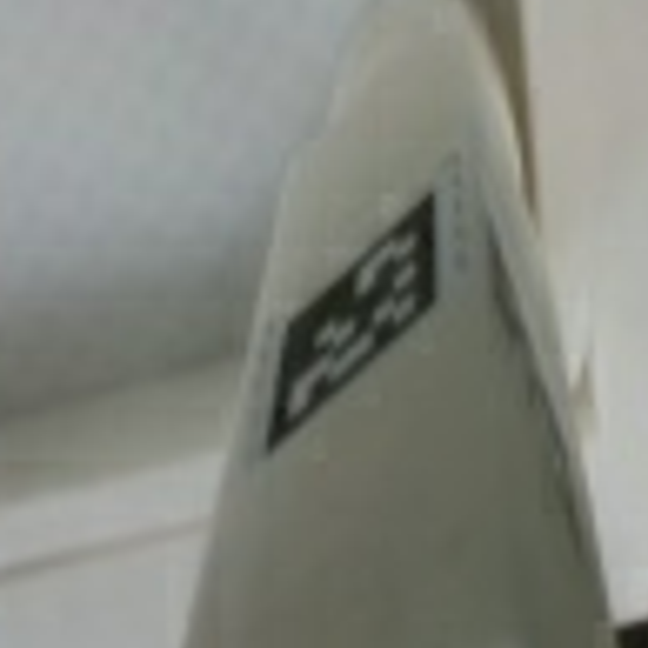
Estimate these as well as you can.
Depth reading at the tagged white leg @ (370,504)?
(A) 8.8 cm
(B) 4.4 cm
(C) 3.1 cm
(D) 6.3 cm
(A)
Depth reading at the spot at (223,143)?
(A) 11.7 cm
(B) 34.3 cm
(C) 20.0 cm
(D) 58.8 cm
(C)
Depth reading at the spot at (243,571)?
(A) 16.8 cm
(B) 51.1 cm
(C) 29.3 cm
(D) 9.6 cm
(D)
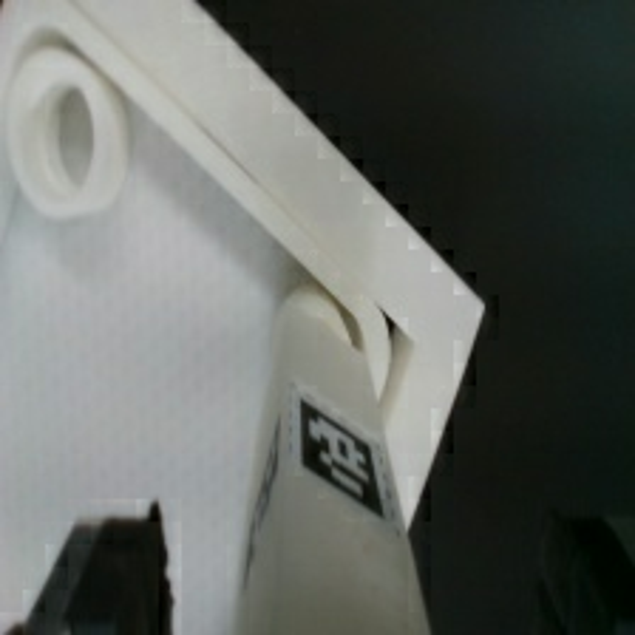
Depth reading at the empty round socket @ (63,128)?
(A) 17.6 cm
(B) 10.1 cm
(A)
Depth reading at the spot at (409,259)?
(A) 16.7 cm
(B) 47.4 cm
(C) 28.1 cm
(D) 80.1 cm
(A)
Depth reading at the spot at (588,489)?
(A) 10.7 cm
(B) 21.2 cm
(B)
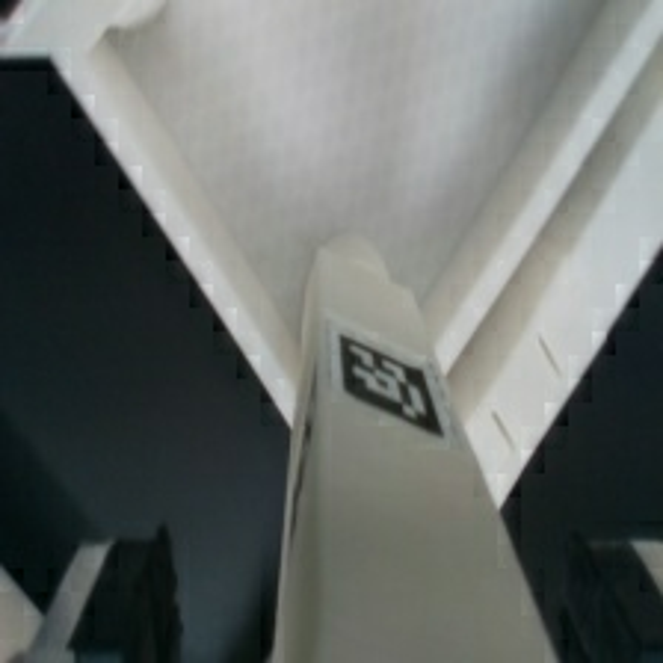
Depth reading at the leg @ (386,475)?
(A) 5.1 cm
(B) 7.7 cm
(B)
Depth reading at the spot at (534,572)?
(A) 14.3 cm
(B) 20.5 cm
(B)
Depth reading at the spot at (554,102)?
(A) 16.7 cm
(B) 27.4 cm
(A)
